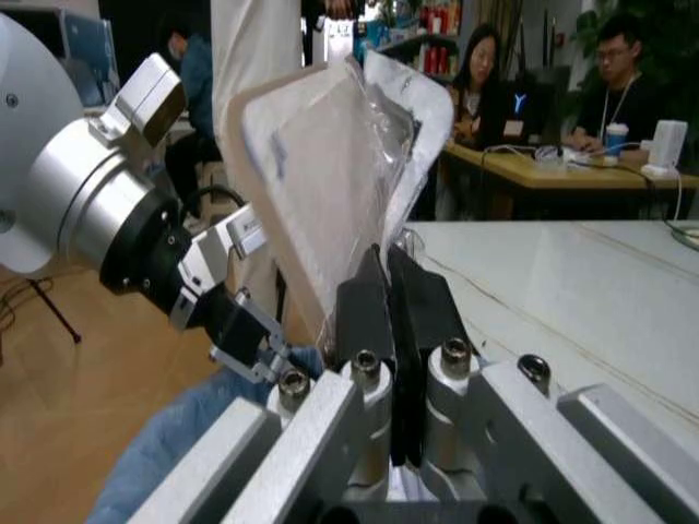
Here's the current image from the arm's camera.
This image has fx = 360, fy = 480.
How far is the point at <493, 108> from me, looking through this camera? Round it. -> about 166 centimetres
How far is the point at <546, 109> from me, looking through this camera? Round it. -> about 170 centimetres
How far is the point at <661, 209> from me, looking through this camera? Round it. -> about 142 centimetres
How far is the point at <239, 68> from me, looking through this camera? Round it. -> about 108 centimetres
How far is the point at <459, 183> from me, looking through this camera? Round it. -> about 212 centimetres
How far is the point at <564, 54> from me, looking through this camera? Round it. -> about 303 centimetres
